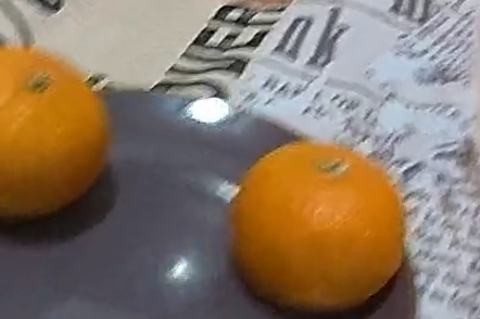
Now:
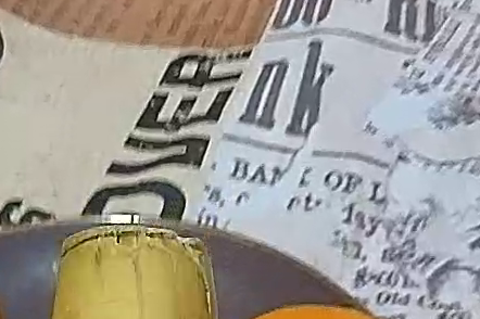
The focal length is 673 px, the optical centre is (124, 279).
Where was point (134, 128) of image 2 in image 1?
[189, 46]
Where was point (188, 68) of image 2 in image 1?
[234, 13]
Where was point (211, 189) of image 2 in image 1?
[247, 93]
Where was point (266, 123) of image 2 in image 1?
[292, 56]
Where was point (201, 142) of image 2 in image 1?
[241, 62]
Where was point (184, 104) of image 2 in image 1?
[229, 37]
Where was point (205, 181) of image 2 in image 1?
[243, 87]
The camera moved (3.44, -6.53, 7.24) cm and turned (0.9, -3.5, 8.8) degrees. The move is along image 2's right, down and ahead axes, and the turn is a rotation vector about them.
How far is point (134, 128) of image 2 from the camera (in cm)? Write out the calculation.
Same point in image 1: (189, 46)
Lens distortion: too large to triangulate
Depth ≈ 29.0 cm
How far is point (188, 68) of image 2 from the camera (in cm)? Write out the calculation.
Same point in image 1: (234, 13)
Lens distortion: too large to triangulate
Depth ≈ 31.0 cm
